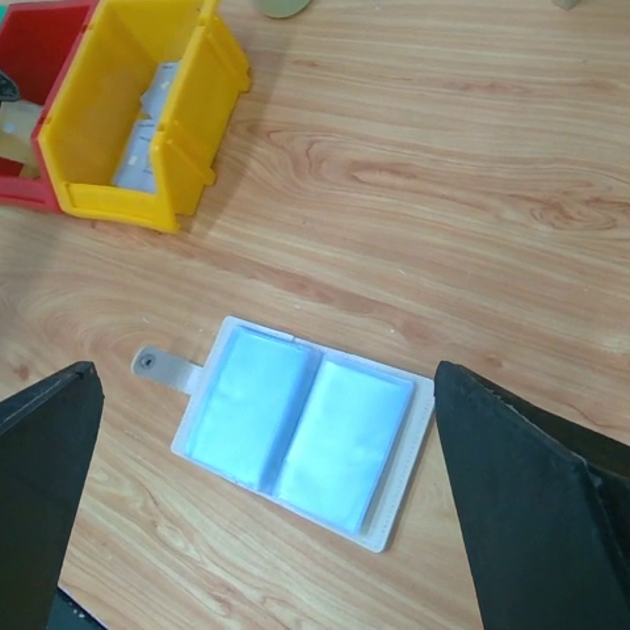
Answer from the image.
Q: lateral offset of the yellow bin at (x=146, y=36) from the end effector's fingertips. Report lengths in centimeters.
9.8cm left.
Looking down the gripper's axis, how far ahead of the tips is the yellow bin? Report lengths in centimeters.
40.8cm.
